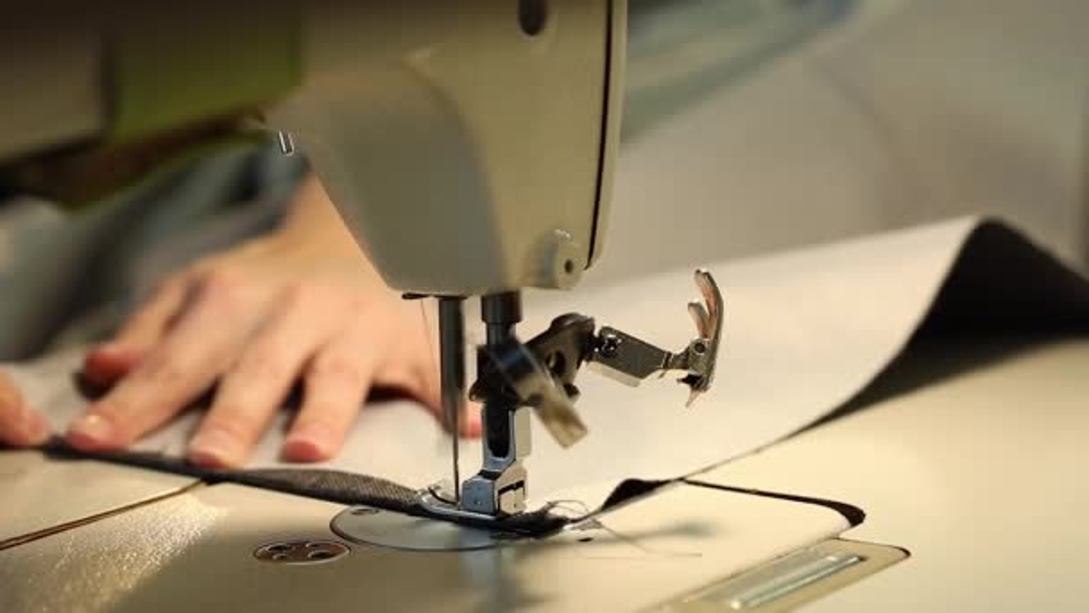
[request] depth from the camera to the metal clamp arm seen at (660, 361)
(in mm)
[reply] The camera is 448 millimetres from the metal clamp arm seen at (660, 361).
